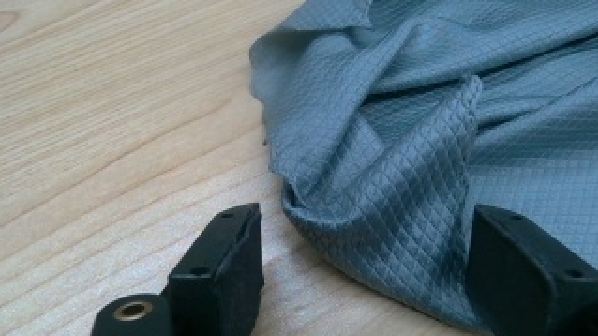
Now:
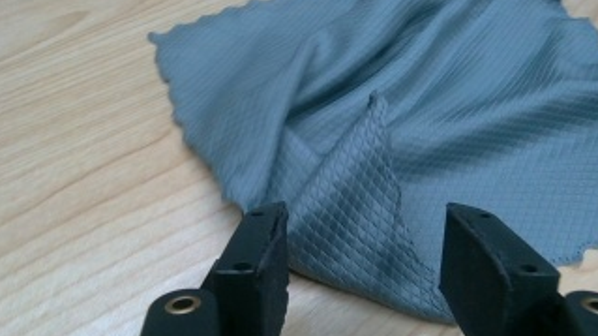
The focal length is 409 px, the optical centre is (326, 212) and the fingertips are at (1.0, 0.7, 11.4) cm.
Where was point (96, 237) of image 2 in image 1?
[155, 212]
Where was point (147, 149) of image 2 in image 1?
[206, 118]
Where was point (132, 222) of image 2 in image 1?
[192, 197]
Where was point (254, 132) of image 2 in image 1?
[321, 111]
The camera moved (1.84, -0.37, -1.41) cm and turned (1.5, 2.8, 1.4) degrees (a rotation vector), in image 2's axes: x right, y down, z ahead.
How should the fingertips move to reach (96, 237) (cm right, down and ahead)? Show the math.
Same point in image 1: (155, 212)
Lens distortion: small
Corrected for the turn = (155, 212) rotated by (-1.5, -2.8, -1.4) degrees = (131, 227)
Disparity in x = 131 - 96 = 35 px
Pixels from centre = 131 - 326 = -195 px
Depth = (focal length * move right - pixels from centre * move ahead) / disparity = (409 * 1.84 - (-195) * (-1.41)) / 35 = (752.56 - 274.95) / 35 = 477.61 / 35 = 13.6 cm
Right of the camera = (x - centre x) * depth / focal length = (96 - 326) * 13.6 / 409 = -7.6 cm
Down from the camera = (y - centre y) * depth / focal length = (237 - 212) * 13.6 / 409 = 0.8 cm
From the fingertips = (right, down, depth) - fingertips = (-7.6, 0.8, 13.6) - (1.0, 0.7, 11.4) = (-8.6, 0.1, 2.2) cm
Would the fingertips close on that exact spot? no
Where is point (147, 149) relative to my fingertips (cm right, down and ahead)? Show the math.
Same point in image 1: (206, 118)
Lens distortion: small
Corrected for the turn = (206, 118) rotated by (-1.5, -2.8, -1.4) degrees = (183, 131)
Disparity in x = 183 - 147 = 36 px
Pixels from centre = 183 - 326 = -143 px
Depth = (focal length * move right - pixels from centre * move ahead) / disparity = (409 * 1.84 - (-143) * (-1.41)) / 36 = (752.56 - 201.63) / 36 = 550.93 / 36 = 15.3 cm
Right of the camera = (x - centre x) * depth / focal length = (147 - 326) * 15.3 / 409 = -6.7 cm
Down from the camera = (y - centre y) * depth / focal length = (149 - 212) * 15.3 / 409 = -2.4 cm
From the fingertips = (right, down, depth) - fingertips = (-6.7, -2.4, 15.3) - (1.0, 0.7, 11.4) = (-7.7, -3.1, 3.9) cm
Would the fingertips close on that exact spot? no
